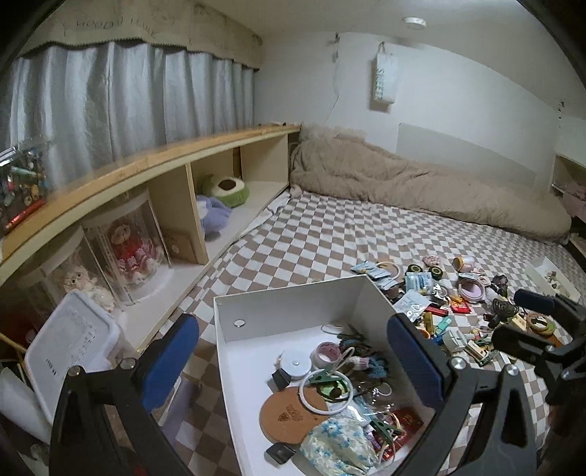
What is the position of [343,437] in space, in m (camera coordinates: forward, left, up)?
(0.208, -0.068, -0.237)

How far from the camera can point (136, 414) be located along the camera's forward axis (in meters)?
0.043

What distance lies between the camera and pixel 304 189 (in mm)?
1035

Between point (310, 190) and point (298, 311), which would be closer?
point (298, 311)

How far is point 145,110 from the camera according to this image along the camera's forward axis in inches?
19.49

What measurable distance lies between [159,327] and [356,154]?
1038mm

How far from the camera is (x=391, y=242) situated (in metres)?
0.721

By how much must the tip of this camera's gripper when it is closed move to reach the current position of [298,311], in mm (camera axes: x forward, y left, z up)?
(251, -14, -69)

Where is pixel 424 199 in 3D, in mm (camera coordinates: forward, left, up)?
(937, -653, 256)

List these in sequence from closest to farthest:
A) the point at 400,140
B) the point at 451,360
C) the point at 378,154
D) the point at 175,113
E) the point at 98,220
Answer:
the point at 451,360
the point at 98,220
the point at 175,113
the point at 378,154
the point at 400,140

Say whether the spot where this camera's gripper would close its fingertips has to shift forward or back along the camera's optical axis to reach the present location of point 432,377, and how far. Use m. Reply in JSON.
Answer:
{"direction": "back", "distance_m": 0.068}

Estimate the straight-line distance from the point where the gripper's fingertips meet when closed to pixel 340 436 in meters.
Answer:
0.225

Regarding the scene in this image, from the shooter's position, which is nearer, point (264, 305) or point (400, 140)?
point (264, 305)

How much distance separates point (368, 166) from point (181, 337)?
107.8 centimetres

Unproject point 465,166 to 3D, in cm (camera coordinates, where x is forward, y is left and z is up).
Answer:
(100.5, -108.5, 52.7)

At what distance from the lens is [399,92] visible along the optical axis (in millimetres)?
926

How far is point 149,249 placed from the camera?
0.447 m

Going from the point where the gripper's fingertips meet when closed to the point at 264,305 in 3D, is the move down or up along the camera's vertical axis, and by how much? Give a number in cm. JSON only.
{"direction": "down", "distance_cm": 5.1}

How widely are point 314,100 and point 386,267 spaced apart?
1060mm

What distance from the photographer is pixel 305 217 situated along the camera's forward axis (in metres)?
0.817

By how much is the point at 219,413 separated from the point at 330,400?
0.168 meters

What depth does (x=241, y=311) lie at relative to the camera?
13.53 inches

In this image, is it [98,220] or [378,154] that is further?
[378,154]

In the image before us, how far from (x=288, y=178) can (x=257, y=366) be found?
2.976 feet

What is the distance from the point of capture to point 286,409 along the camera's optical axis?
266 millimetres

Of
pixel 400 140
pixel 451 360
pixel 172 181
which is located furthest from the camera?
pixel 400 140

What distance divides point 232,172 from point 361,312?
910 millimetres
